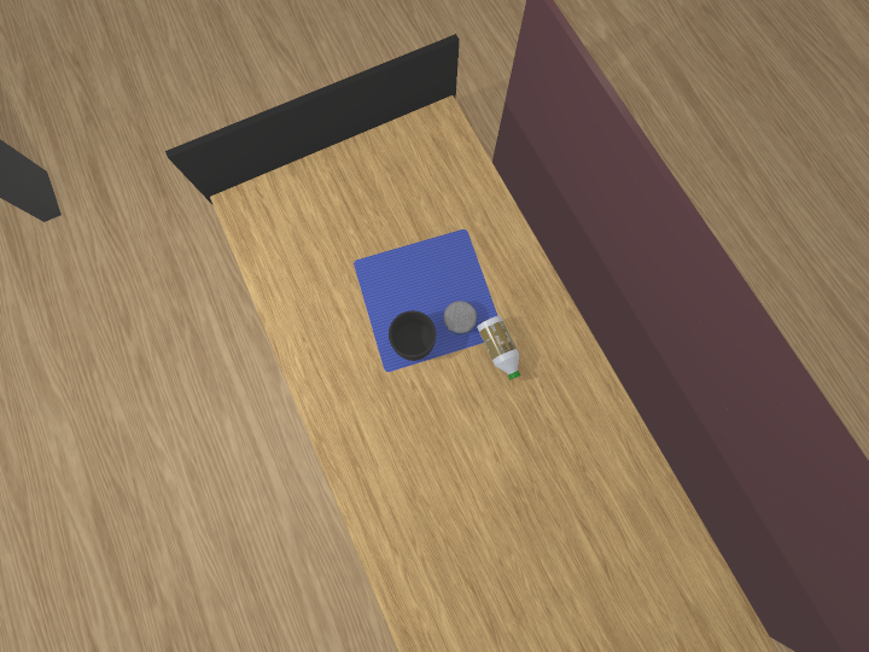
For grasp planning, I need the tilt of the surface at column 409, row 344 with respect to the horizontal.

0 deg.

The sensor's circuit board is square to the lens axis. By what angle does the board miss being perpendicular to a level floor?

76 deg.

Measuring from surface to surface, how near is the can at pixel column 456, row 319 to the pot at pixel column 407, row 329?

34 millimeters.

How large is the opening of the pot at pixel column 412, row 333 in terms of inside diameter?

106 millimeters.

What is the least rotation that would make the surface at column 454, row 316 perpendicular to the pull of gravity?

0 deg.

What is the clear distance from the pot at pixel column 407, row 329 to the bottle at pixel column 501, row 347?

109 millimeters.

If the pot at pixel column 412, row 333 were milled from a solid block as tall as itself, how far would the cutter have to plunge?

79 millimeters.

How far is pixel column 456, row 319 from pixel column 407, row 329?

133 millimeters.

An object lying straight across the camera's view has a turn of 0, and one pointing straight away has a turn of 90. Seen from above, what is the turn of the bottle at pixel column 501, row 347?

67 deg.

